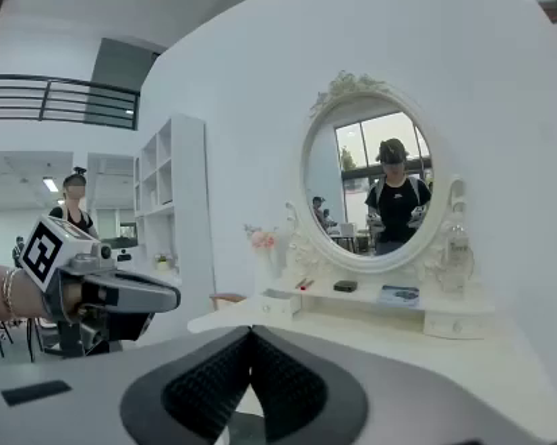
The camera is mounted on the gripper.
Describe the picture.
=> A gripper camera faces a white dressing table with an ornate oval mirror that reflects a person in a black top, with white shelves and another gripper device to the left.
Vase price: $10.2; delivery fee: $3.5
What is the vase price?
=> $10.2
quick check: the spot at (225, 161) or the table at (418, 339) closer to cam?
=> table at (418, 339)
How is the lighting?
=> Bright and even
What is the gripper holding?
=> Nothing
